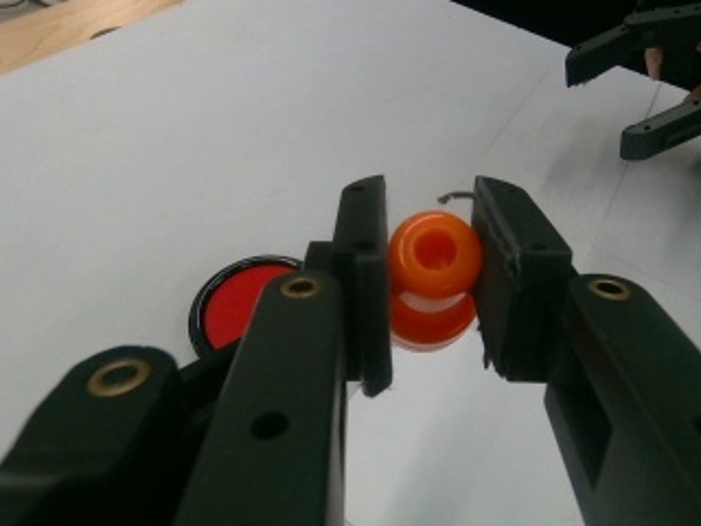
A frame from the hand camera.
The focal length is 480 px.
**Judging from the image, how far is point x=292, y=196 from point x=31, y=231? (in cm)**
13.4 centimeters.

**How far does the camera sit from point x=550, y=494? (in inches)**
7.5 inches.

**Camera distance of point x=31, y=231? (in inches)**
10.2 inches.

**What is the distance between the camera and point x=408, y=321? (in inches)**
4.2 inches.

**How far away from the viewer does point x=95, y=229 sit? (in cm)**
26.3 centimeters.

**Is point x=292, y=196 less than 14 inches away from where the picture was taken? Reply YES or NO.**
YES.

